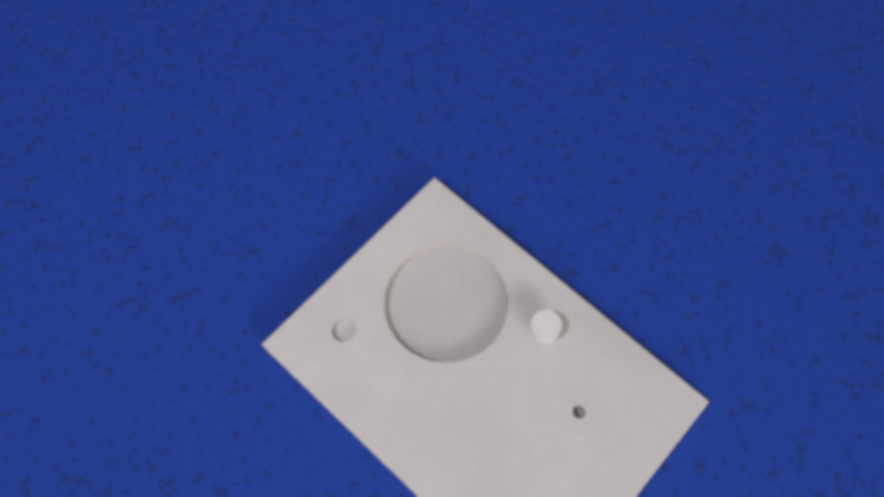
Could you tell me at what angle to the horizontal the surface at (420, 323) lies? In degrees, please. 0 degrees
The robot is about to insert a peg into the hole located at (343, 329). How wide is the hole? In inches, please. 0.4 inches
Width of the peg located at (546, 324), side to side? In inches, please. 0.5 inches
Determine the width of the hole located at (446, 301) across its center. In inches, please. 2.0 inches
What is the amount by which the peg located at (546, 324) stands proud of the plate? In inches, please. 0.3 inches
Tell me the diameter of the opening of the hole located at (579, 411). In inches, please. 0.2 inches
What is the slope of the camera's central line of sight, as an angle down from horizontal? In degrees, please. 68 degrees
